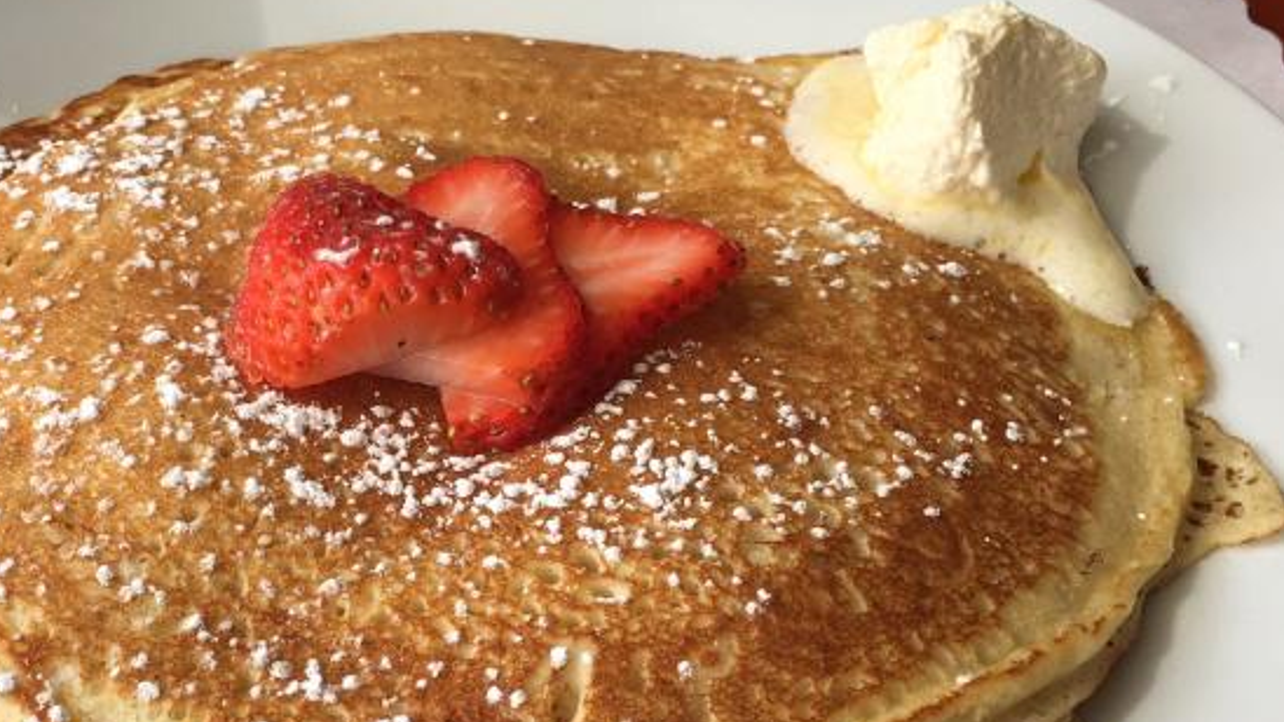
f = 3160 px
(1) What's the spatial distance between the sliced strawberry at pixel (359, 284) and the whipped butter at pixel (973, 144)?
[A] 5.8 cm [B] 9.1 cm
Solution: B
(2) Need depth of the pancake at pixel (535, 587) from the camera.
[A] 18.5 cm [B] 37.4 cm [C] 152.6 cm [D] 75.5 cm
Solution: B
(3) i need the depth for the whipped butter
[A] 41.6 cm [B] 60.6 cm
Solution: A
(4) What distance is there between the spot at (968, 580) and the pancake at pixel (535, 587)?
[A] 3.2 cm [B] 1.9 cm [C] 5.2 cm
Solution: C
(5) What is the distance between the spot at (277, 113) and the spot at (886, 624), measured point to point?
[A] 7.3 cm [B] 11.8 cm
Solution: B
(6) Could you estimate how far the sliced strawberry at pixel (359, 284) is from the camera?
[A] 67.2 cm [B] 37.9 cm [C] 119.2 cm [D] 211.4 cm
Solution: B
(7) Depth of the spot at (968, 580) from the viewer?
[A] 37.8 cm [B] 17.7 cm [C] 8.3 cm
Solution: A
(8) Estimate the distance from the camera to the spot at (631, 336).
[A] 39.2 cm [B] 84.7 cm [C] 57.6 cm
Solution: A
